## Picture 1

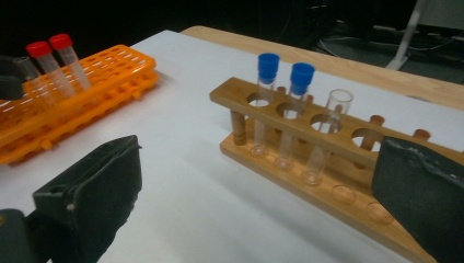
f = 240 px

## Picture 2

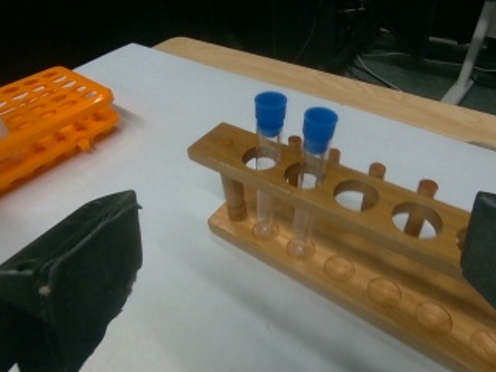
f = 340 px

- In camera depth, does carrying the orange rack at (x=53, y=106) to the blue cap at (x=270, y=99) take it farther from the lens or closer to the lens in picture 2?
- closer
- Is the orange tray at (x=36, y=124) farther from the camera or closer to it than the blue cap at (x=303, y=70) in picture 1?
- farther
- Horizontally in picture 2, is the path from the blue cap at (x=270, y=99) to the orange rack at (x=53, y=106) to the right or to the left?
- left
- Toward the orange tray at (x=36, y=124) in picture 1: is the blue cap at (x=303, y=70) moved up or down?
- down
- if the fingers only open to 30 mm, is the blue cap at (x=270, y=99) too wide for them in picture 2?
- nope
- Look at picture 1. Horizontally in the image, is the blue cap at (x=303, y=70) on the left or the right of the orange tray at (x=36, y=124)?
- right
